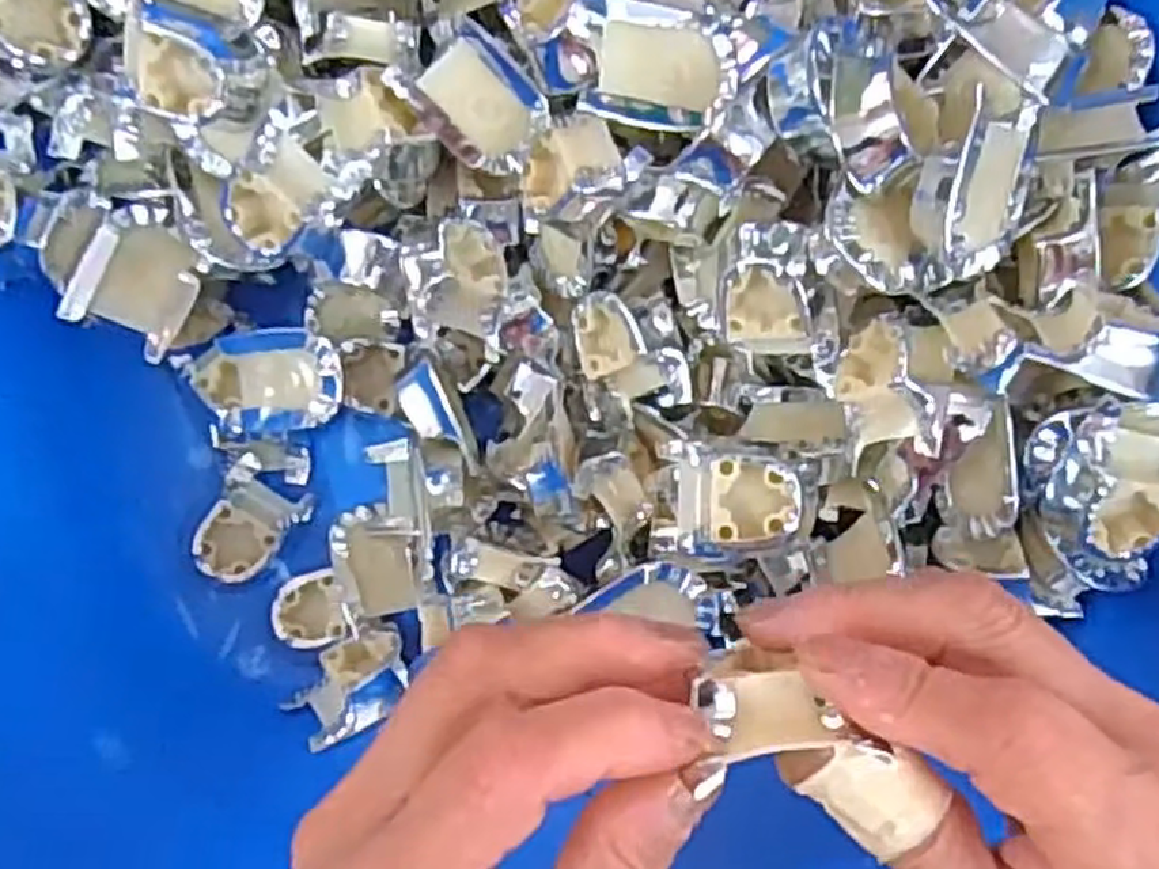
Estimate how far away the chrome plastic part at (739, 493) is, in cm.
34.4
